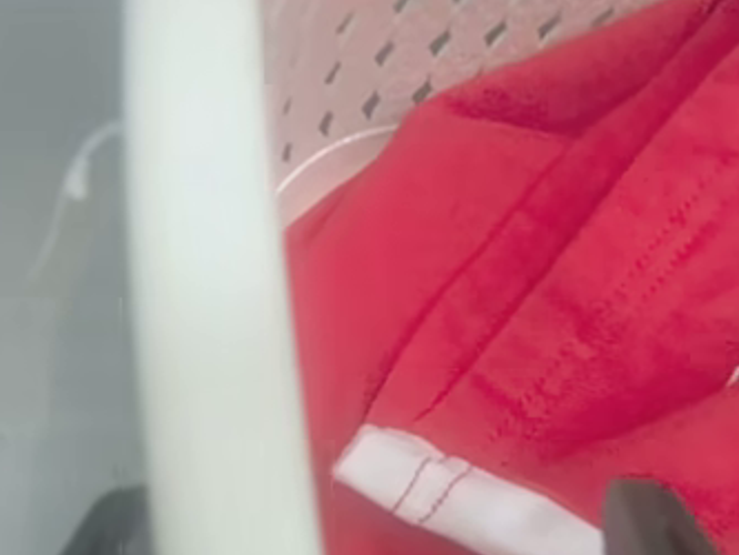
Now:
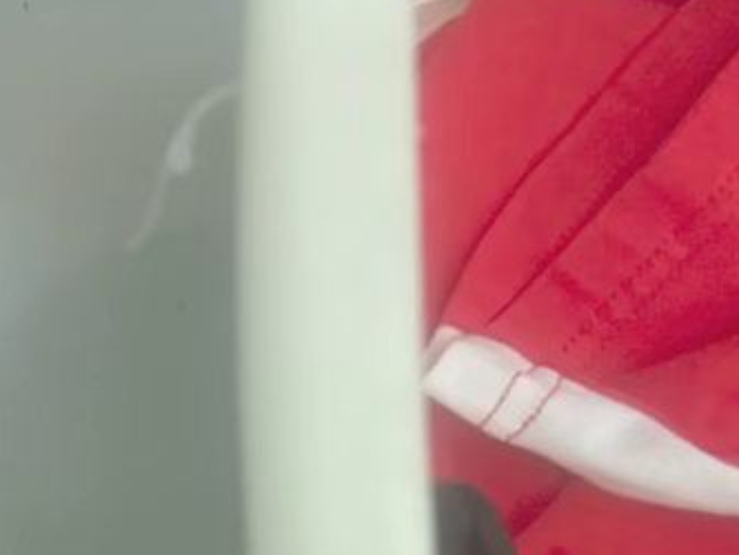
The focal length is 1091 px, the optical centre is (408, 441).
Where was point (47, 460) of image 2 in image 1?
out of view
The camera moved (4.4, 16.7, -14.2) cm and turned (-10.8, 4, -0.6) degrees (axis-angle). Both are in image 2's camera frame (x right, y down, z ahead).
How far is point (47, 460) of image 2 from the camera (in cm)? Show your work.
In image 1: out of view, so can't triangulate
Depth ~ 36.2 cm
